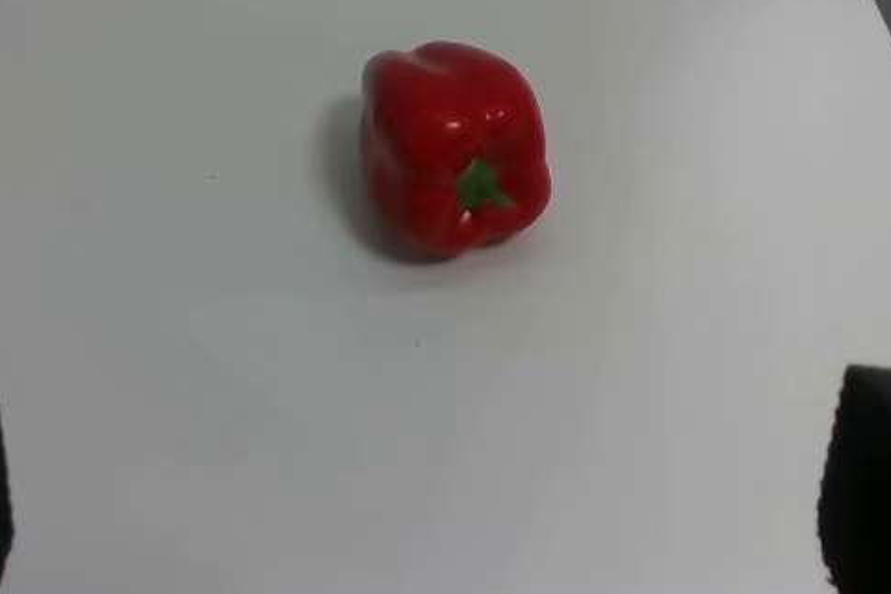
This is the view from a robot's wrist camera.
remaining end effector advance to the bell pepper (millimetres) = 292
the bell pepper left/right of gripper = right
